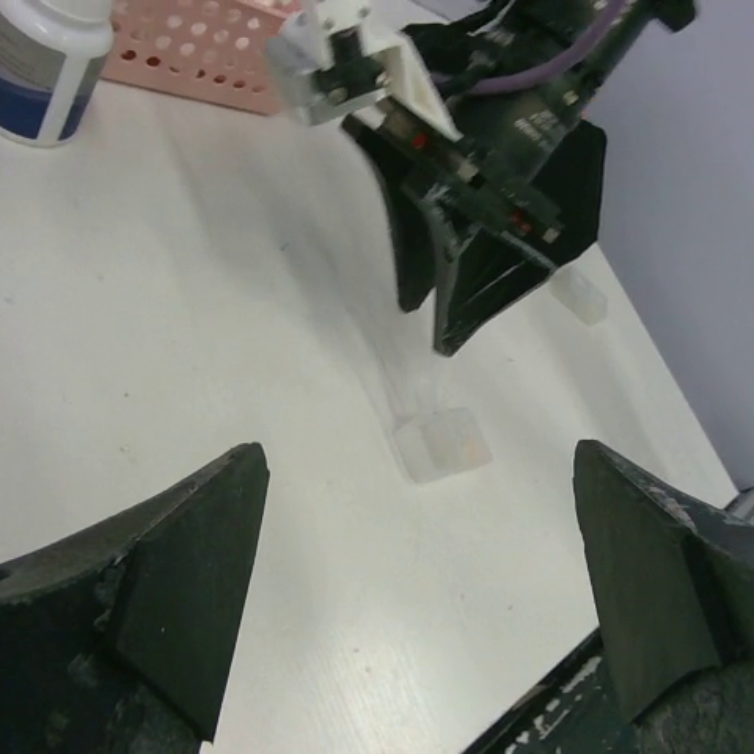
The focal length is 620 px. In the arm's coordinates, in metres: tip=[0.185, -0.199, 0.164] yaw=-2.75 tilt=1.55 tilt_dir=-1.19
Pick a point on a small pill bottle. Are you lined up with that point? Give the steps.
Small pill bottle: pixel (38, 51)
Where the gripper would land if lowered vertically: (172, 613)
Gap right in the image: about -0.134 m
Gap up in the image: about 0.199 m
Image right, in the arm's axes = (cos(yaw), sin(yaw)) = (cos(-2.75), sin(-2.75)) = (-0.924, -0.382)
Image up, in the arm's axes = (-sin(yaw), cos(yaw)) = (0.382, -0.924)
Move = gap right * image right + gap up * image up = -0.134 * (-0.924, -0.382) + 0.199 * (0.382, -0.924) = (0.200, -0.133) m
Target = tip + move = (0.185, -0.199) + (0.200, -0.133) = (0.385, -0.332) m
Length of the move = sqrt(0.200^2 + (-0.133)^2) = 0.240 m
Lined up (within 0.02 m)? 0.240 >= 0.02, so no
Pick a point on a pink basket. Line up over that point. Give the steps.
Pink basket: pixel (186, 47)
Where the gripper would land if lowered vertically: (172, 613)
Gap right in the image: about -0.086 m, ignoring height (the point only appears right of the landing spot because of the viewpoint)
Gap up in the image: about 0.302 m
Image right, in the arm's axes = (cos(yaw), sin(yaw)) = (cos(-2.75), sin(-2.75)) = (-0.924, -0.382)
Image up, in the arm's axes = (-sin(yaw), cos(yaw)) = (0.382, -0.924)
Move = gap right * image right + gap up * image up = -0.086 * (-0.924, -0.382) + 0.302 * (0.382, -0.924) = (0.195, -0.246) m
Target = tip + move = (0.185, -0.199) + (0.195, -0.246) = (0.380, -0.445) m
Length of the move = sqrt(0.195^2 + (-0.246)^2) = 0.314 m
Already lined up (within 0.02 m)? 0.314 >= 0.02, so no
